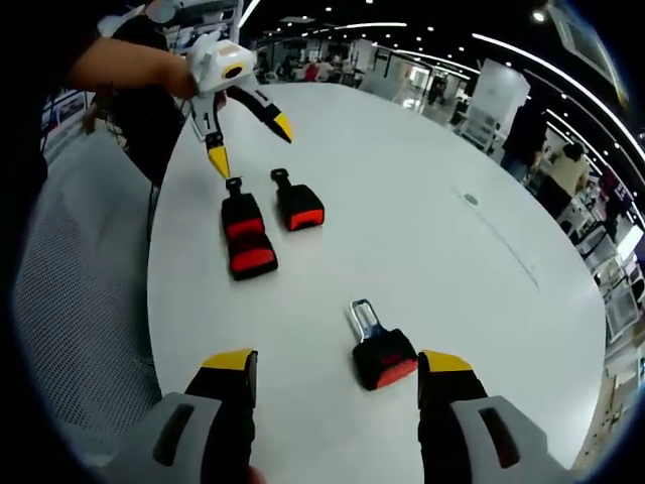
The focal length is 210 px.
When the surface at (388, 113) and the surface at (400, 380) are compared by camera distance, the farther is the surface at (388, 113).
Looking through the camera, the surface at (265, 369) is about 16.8 centimetres away.
Out of the surface at (367, 82) and the surface at (219, 294), the one further from the camera is the surface at (367, 82).
The Euclidean distance from the surface at (400, 380) to the surface at (435, 287) measures 12.7 centimetres.
A string stretched from the surface at (209, 88) to the surface at (367, 82) would measure 176.0 centimetres.
Along the camera's viewing axis, the surface at (435, 287) is 24.6 centimetres out.
The surface at (219, 294) and the surface at (265, 369) are 9.5 centimetres apart.
